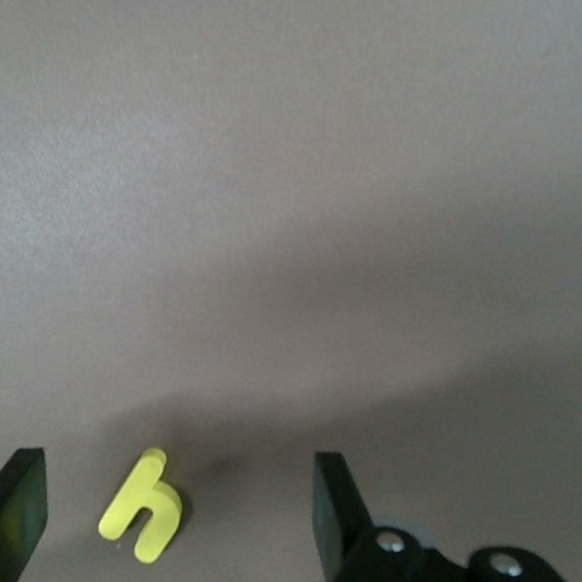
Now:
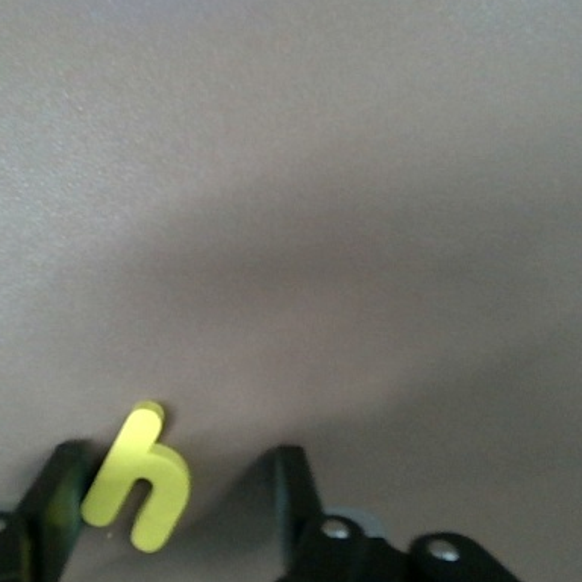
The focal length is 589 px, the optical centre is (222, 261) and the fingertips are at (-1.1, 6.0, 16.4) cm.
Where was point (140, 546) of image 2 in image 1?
[141, 558]
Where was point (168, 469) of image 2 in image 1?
[165, 501]
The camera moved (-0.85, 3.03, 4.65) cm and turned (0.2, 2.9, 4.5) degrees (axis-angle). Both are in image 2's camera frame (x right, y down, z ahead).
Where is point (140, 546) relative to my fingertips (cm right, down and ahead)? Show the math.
Match in image 1: (141, 558)
Lens distortion: small
With the camera's turn undone = (141, 558) rotated by (-0.2, -2.9, -4.5) degrees = (134, 569)
Parallax in y = 569 - 546 = 23 px
Pixels from centre = 569 - 261 = 308 px
Depth = (focal length × move down - pixels from centre × move ahead) / parallax = (589 × 3.03 - 308 × 4.65) / 23 = (1784.67 - 1432.2) / 23 = 352.47 / 23 = 15.3 cm
Right of the camera = (x - centre x) × depth / focal length = (140 - 222) × 15.3 / 589 = -2.1 cm
Down from the camera = (y - centre y) × depth / focal length = (546 - 261) × 15.3 / 589 = 7.4 cm
From the fingertips = (right, down, depth) - fingertips = (-2.1, 7.4, 15.3) - (-1.1, 6.0, 16.4) = (-1.0, 1.4, -1.1) cm
Between the fingers? maybe
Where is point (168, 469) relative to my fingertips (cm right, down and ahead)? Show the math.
Match in image 1: (165, 501)
Lens distortion: small
With the camera's turn undone = (165, 501) rotated by (-0.2, -2.9, -4.5) degrees = (154, 510)
Parallax in y = 510 - 469 = 41 px
Pixels from centre = 510 - 261 = 249 px
Depth = (focal length × move down - pixels from centre × move ahead) / parallax = (589 × 3.03 - 249 × 4.65) / 41 = (1784.67 - 1157.85) / 41 = 626.82 / 41 = 15.3 cm
Right of the camera = (x - centre x) × depth / focal length = (168 - 222) × 15.3 / 589 = -1.4 cm
Down from the camera = (y - centre y) × depth / focal length = (469 - 261) × 15.3 / 589 = 5.4 cm
From the fingertips = (right, down, depth) - fingertips = (-1.4, 5.4, 15.3) - (-1.1, 6.0, 16.4) = (-0.3, -0.6, -1.1) cm
Between the fingers? yes
